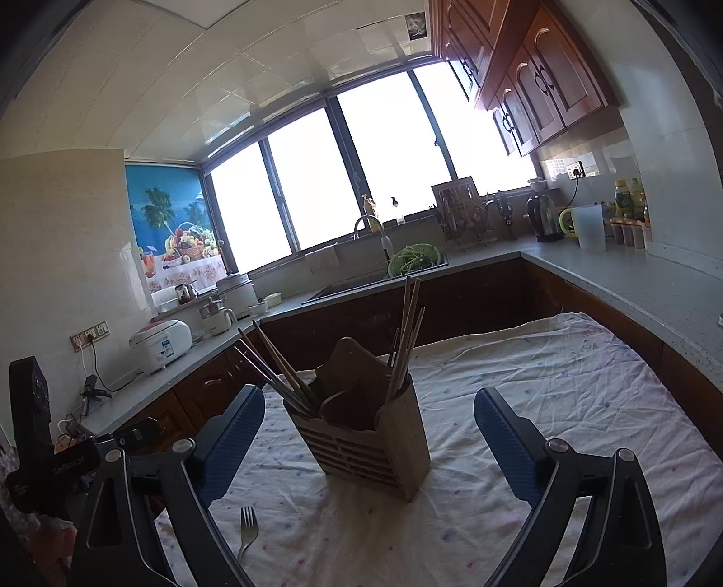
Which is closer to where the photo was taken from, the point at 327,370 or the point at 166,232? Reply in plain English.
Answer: For the point at 327,370 versus the point at 166,232, closer to the camera is the point at 327,370.
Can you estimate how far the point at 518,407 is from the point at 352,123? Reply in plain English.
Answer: A straight line from the point at 352,123 to the point at 518,407 would be 217.6 cm long.
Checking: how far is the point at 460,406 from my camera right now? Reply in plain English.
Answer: From the lens, the point at 460,406 is about 41.0 cm away.
